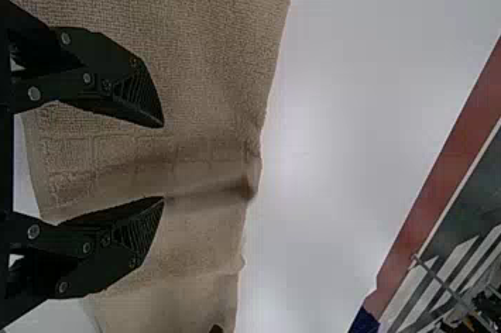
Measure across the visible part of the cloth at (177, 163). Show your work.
Physical size ≈ 18.3 cm
Endpoints: (30, 163), (260, 163)
Size in the image = 260 − 30 = 230 px
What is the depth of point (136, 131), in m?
0.24
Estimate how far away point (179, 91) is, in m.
0.23
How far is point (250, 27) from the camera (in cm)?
22.8
